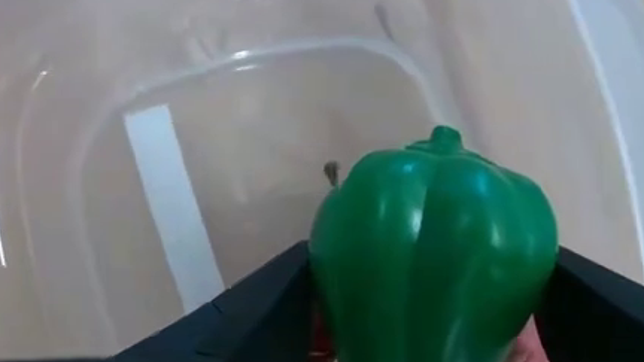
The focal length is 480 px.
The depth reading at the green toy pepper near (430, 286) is 7.7 cm.
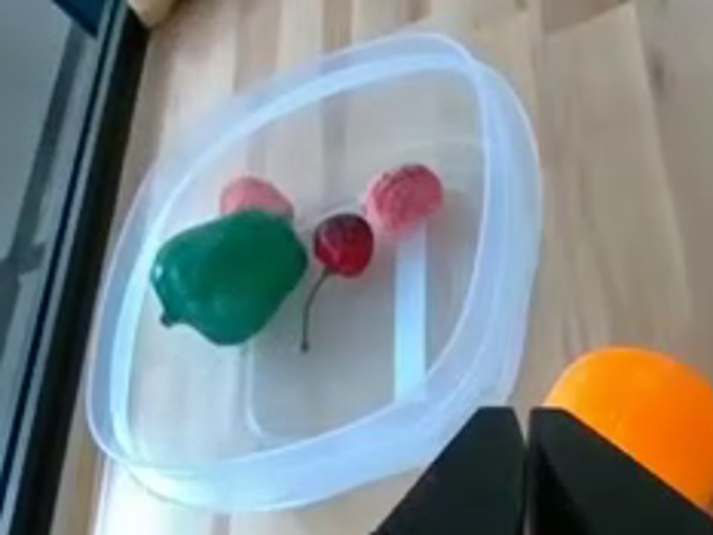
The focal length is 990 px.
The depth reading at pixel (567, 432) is 9.6 cm.
